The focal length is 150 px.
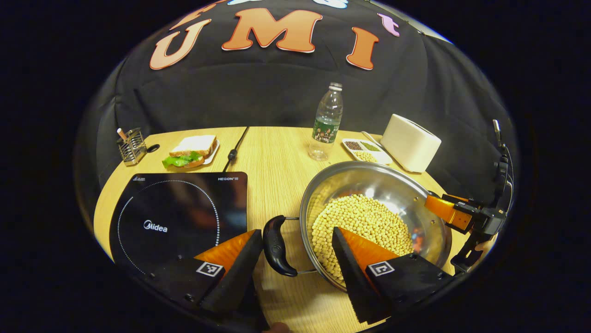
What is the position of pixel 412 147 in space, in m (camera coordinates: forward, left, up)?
(0.379, -0.396, 0.080)

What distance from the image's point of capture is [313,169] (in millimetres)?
368

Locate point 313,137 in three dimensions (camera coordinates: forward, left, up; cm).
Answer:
(38.0, -4.8, 9.3)

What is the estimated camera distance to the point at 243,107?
1.679 ft

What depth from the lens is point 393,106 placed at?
62.4cm

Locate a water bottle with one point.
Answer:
(327, 121)

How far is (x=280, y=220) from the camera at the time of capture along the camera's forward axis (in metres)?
0.15

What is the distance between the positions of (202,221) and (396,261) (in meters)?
0.21

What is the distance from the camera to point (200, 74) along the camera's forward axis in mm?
379

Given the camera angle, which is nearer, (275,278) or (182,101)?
(275,278)

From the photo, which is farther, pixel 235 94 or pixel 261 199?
pixel 235 94

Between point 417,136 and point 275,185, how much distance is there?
471 mm

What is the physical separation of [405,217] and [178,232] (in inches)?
15.43

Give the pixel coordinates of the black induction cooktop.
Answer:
[175,218]

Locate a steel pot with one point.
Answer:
(393,185)

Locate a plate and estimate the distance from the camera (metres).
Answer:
(215, 154), 0.361 metres

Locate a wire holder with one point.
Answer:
(130, 145)

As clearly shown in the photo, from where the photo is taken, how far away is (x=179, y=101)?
1.414ft

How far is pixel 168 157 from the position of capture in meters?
0.27

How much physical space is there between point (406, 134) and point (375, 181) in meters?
0.31

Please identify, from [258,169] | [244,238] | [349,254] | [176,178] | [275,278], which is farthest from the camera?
[258,169]

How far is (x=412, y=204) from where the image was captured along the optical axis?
0.746 ft
